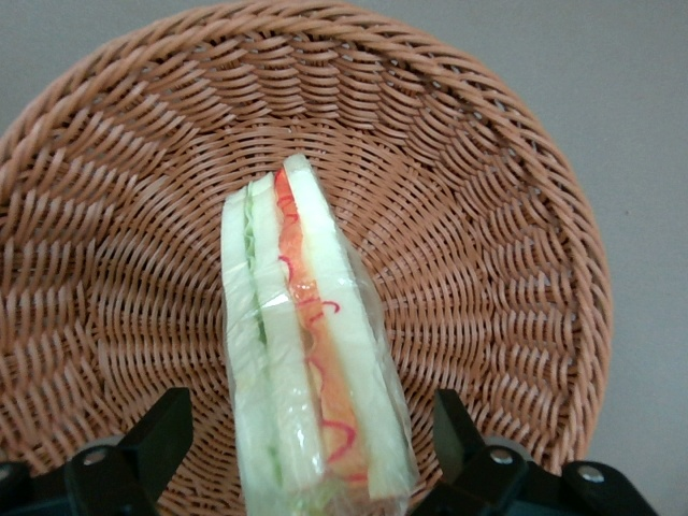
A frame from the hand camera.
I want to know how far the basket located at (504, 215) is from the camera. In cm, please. 20.5cm
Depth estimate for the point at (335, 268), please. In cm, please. 14.2cm
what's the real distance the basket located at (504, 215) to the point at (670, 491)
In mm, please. 214mm
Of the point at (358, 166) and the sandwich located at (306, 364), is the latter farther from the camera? No
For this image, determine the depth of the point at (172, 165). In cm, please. 21.6cm
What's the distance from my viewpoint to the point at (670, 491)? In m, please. 0.260m
